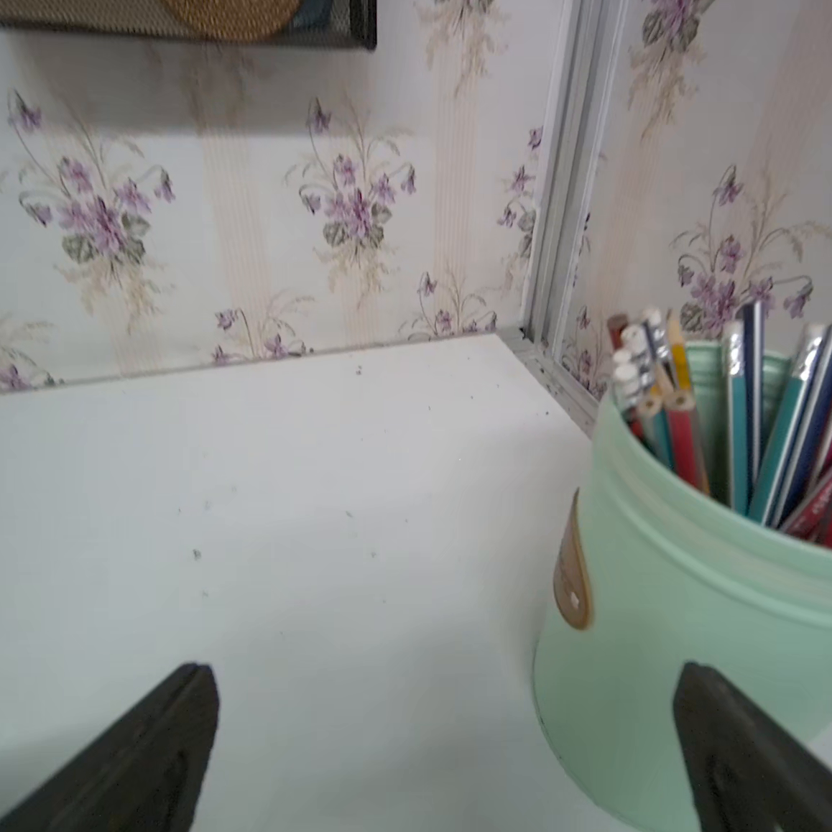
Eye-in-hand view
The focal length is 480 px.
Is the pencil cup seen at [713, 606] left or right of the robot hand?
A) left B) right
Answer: B
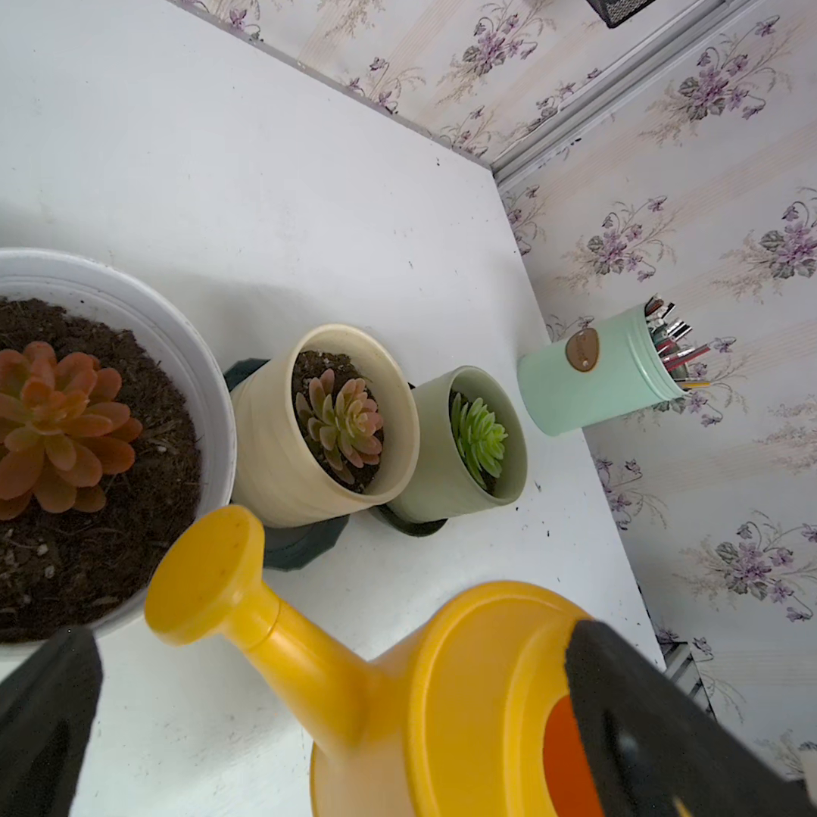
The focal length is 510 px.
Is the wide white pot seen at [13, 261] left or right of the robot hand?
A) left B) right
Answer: A
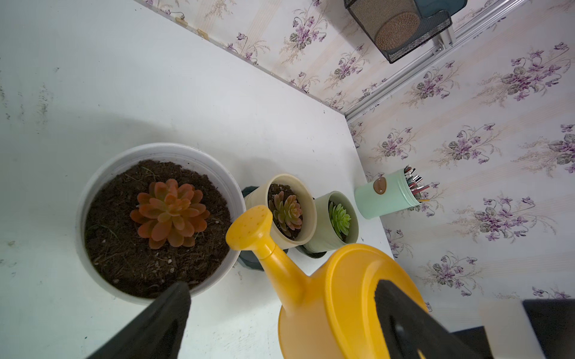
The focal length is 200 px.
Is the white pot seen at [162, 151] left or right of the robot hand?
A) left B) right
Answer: A
